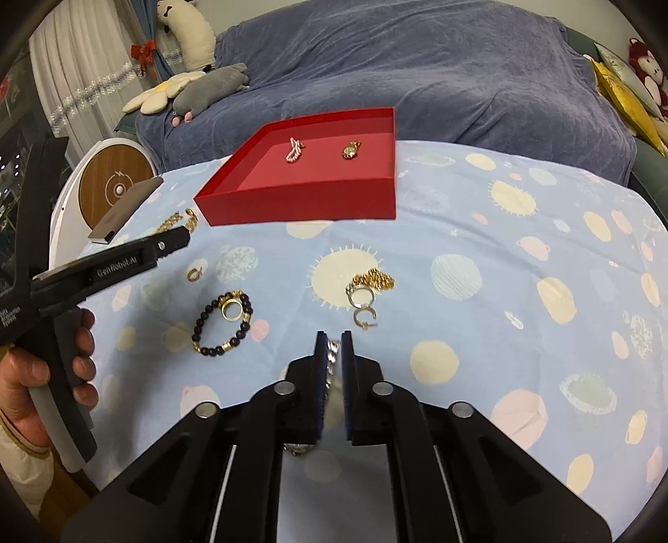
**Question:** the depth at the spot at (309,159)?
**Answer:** 37.8 cm.

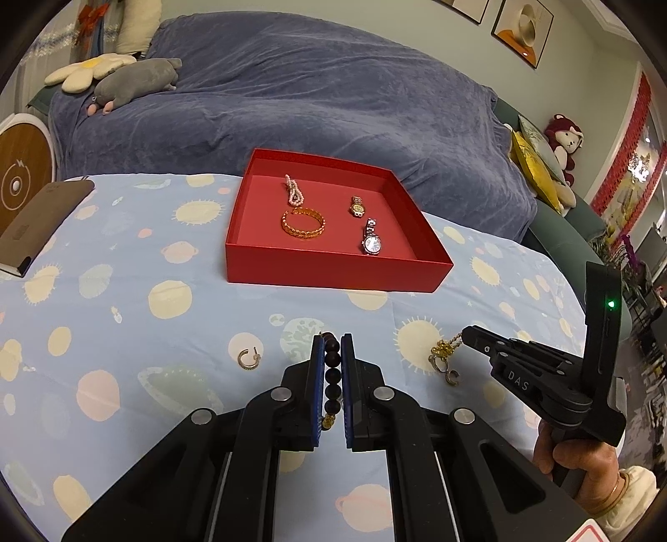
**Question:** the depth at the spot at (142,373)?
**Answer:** 15.3 cm.

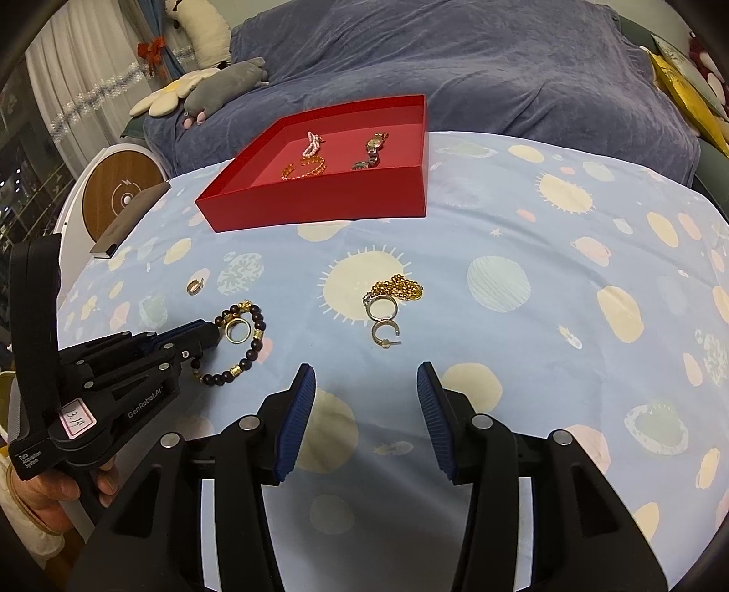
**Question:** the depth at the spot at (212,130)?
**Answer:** 83.8 cm.

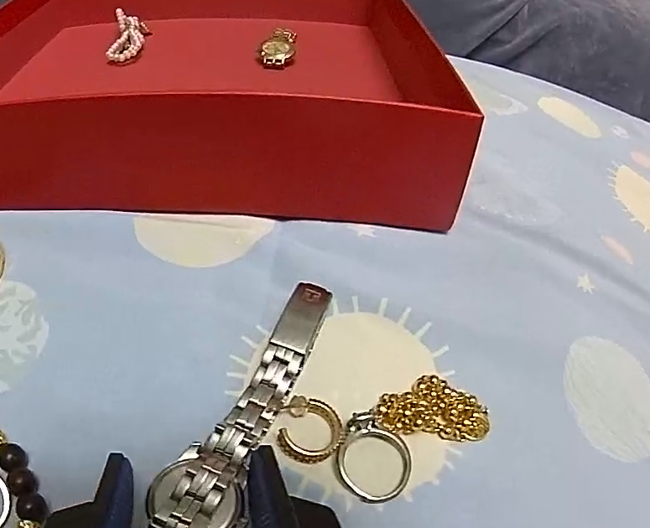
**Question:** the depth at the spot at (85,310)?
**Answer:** 14.9 cm.

